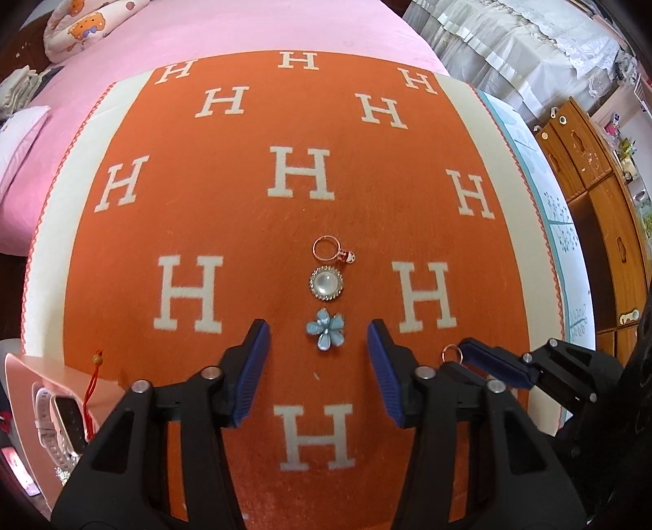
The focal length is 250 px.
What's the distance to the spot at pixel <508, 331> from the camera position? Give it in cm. 15.5 cm
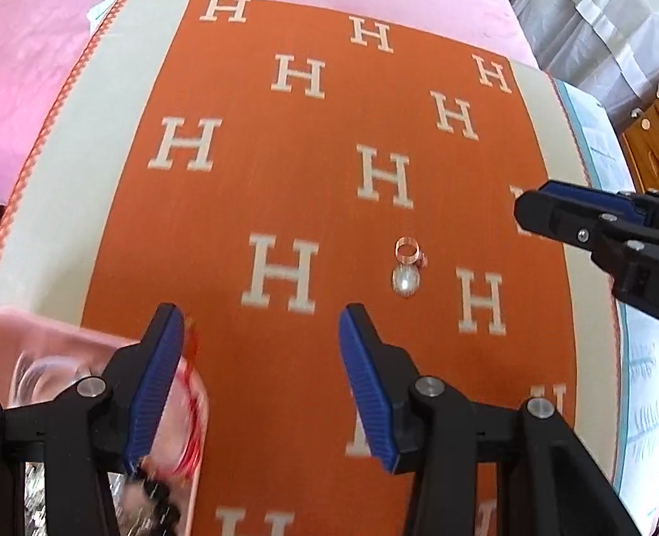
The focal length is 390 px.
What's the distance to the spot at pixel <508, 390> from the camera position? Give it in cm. 26.7 cm
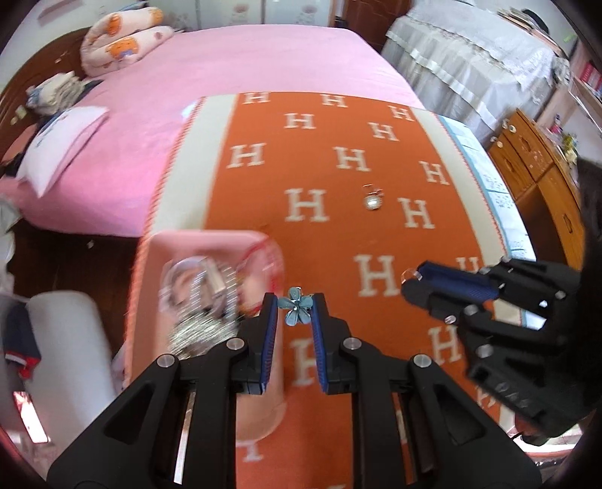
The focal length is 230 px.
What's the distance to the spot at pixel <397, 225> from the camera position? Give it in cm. 27.5 cm
